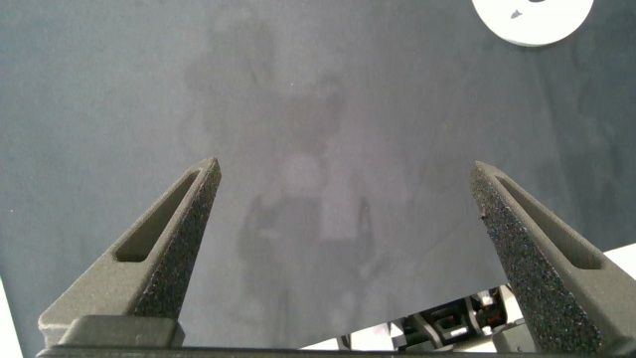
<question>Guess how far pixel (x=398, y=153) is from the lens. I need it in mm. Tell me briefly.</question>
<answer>From where the picture was taken, pixel (x=398, y=153) is about 336 mm away.</answer>
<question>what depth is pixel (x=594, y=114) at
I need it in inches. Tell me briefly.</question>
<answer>The distance from the camera to pixel (x=594, y=114) is 14.0 in.</answer>
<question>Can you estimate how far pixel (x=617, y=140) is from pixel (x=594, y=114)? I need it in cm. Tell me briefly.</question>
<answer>A string stretched from pixel (x=594, y=114) to pixel (x=617, y=140) would measure 3.9 cm.</answer>
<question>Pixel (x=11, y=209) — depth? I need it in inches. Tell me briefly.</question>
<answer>The estimated depth of pixel (x=11, y=209) from the camera is 11.9 in.</answer>
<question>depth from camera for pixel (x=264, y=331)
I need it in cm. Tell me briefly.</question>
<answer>Pixel (x=264, y=331) lies at roughly 32.1 cm from the camera.</answer>
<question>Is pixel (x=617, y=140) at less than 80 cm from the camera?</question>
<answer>yes</answer>
